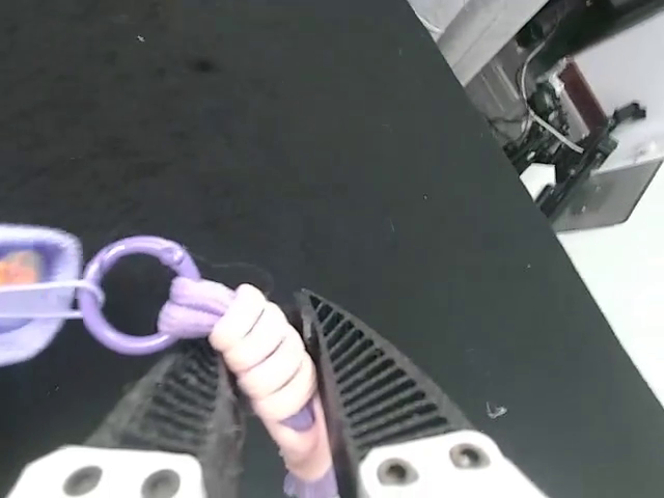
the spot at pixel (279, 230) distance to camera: 0.346 metres
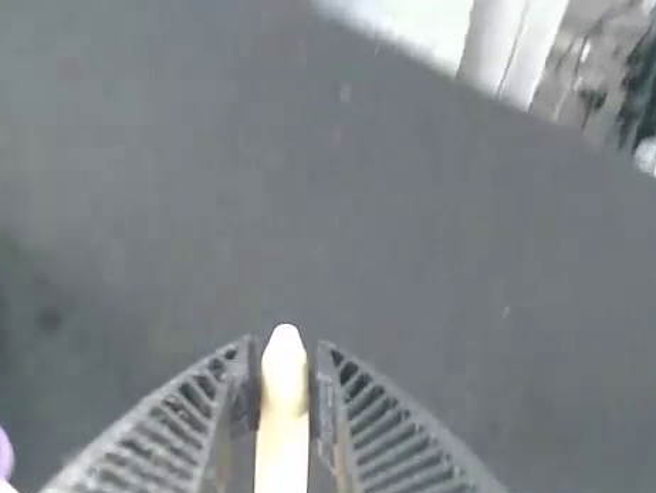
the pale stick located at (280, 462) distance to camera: 0.133 metres
